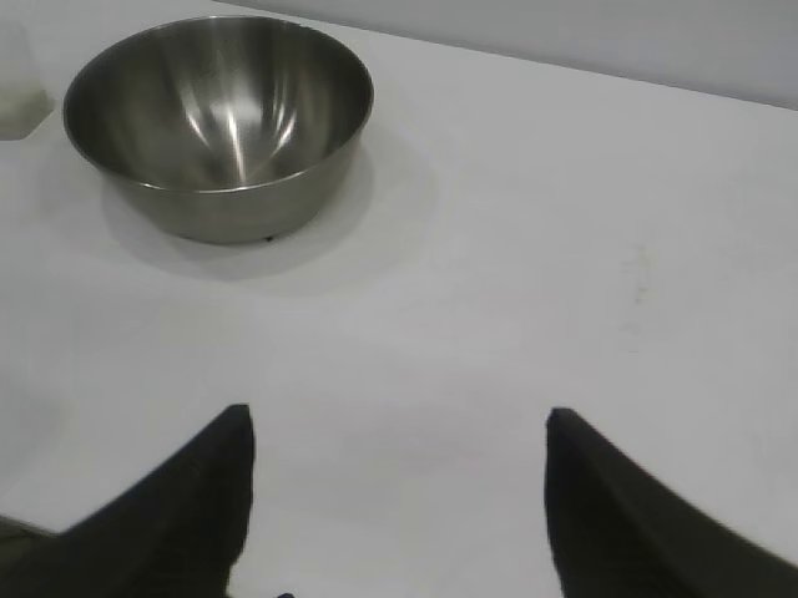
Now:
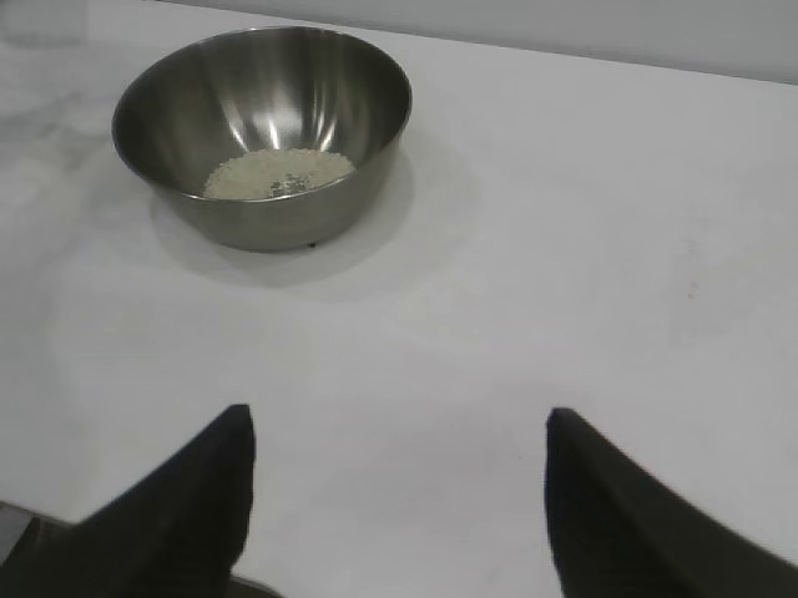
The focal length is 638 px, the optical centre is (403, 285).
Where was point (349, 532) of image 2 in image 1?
[300, 528]
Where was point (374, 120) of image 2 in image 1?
[336, 114]
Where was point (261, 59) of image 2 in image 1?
[221, 47]
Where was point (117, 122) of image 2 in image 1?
[69, 106]
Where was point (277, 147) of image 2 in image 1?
[235, 138]
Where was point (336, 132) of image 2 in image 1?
[296, 125]
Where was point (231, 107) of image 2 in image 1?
[189, 95]
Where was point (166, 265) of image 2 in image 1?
[117, 255]
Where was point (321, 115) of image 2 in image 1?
[281, 107]
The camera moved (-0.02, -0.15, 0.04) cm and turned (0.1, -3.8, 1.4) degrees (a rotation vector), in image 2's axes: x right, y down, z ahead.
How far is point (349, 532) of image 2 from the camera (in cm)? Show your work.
Match in image 1: (300, 528)
Lens distortion: small
With the camera's turn undone = (300, 528) rotated by (-0.1, 3.8, -1.4) degrees = (349, 529)
Disparity in y = 529 − 532 = -3 px, too small to triangulate
Depth by eye ≈ 33.8 cm
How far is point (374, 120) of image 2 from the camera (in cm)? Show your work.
Match in image 1: (336, 114)
Lens distortion: small
With the camera's turn undone = (336, 114) rotated by (-0.1, 3.8, -1.4) degrees = (374, 117)
Disparity in y = 117 − 120 = -3 px, too small to triangulate
Depth by eye ≈ 52.0 cm
